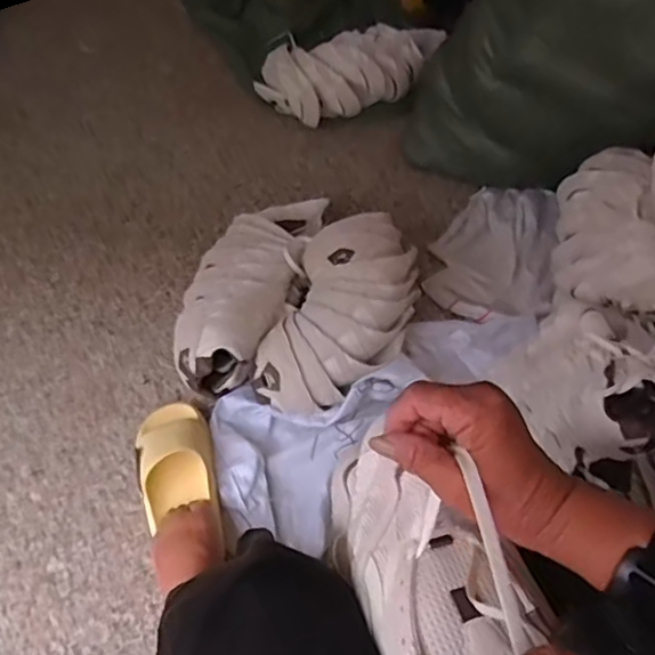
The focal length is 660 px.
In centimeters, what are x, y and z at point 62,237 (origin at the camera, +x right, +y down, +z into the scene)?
(-49.0, -16.5, 121.1)

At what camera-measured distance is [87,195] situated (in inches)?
50.57

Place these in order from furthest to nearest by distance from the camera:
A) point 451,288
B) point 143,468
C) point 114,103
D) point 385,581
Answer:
point 114,103 > point 451,288 > point 143,468 > point 385,581

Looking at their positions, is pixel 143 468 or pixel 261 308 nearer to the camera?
pixel 143 468

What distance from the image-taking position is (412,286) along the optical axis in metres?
1.010

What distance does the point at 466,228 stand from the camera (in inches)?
48.26

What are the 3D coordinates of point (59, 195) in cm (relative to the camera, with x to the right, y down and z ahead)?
(-52.1, -25.7, 127.7)

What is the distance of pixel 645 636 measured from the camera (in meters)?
0.327

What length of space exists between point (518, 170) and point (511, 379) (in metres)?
0.494

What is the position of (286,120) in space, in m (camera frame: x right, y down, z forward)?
(-0.089, -0.456, 1.444)

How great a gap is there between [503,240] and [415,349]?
0.312 meters

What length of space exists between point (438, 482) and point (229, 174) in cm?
109.6

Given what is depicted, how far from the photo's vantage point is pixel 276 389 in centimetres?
93.6

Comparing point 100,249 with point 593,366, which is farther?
point 100,249

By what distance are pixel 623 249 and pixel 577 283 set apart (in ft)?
0.266

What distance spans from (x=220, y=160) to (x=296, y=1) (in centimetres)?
78.6

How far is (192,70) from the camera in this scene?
1.561 m

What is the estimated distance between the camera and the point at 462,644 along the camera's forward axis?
37.4cm

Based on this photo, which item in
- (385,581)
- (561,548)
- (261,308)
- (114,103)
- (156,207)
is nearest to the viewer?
(561,548)

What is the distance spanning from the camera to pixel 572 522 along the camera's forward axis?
344 millimetres

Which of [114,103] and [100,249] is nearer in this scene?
[100,249]

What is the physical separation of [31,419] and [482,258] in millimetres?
790

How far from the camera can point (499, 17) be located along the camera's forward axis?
3.333ft
